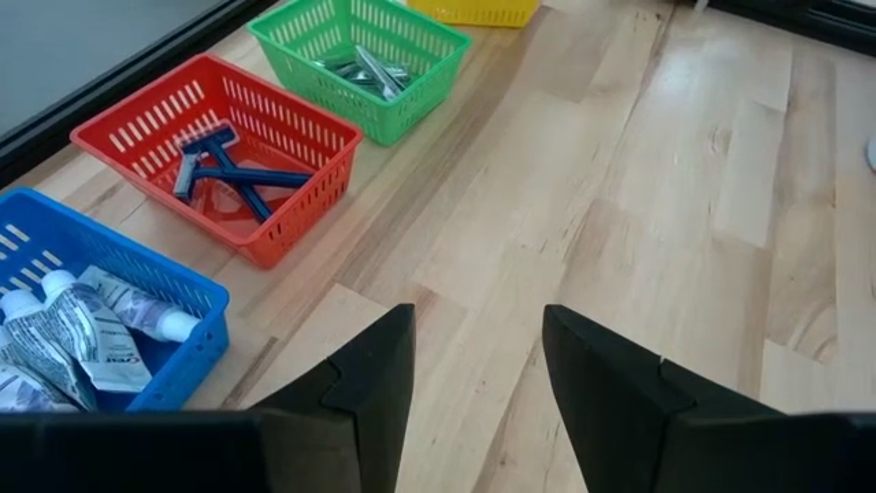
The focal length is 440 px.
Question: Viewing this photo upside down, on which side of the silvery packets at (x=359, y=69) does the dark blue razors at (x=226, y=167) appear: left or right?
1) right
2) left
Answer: 1) right

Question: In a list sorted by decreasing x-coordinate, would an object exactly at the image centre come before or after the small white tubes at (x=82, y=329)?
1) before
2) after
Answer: 1) before

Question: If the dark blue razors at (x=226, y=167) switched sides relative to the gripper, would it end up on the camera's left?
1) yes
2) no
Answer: 2) no

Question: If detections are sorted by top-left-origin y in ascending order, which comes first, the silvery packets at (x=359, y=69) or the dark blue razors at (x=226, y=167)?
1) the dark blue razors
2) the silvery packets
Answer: 2) the silvery packets

